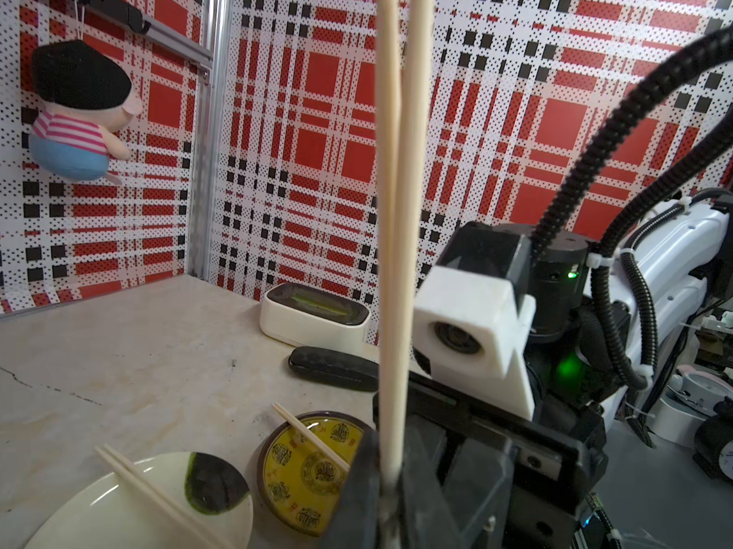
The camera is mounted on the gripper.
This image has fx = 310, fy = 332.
What's the length of the vector from the spot at pixel (232, 366) to the spot at pixel (69, 529) in inches?
=> approx. 9.3 inches
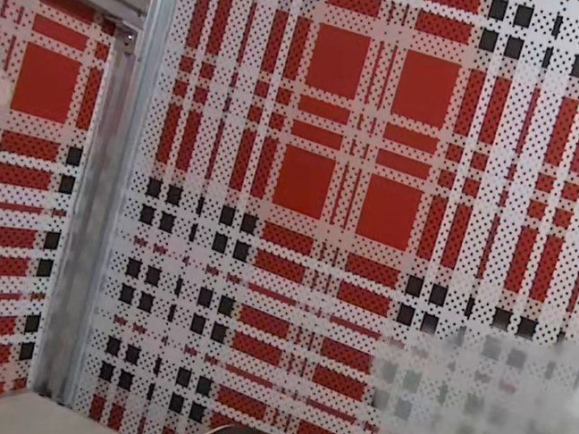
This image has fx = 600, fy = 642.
What's the length of the vector from the spot at pixel (259, 413) to the spot at pixel (171, 37) in inches?
=> approx. 17.7 inches
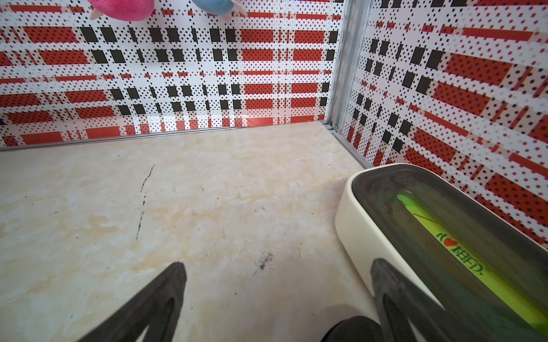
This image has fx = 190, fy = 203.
What's the length of the vector from the spot at pixel (406, 319) to the spot at pixel (347, 199) in inches?
=> approx. 5.3 inches
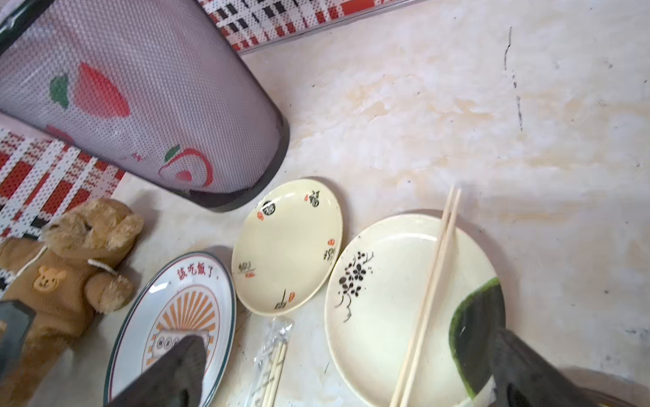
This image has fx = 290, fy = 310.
What's the length of the vector from the spot at pixel (3, 51) to the spot at pixel (83, 95) in inches?
=> approx. 2.0 inches
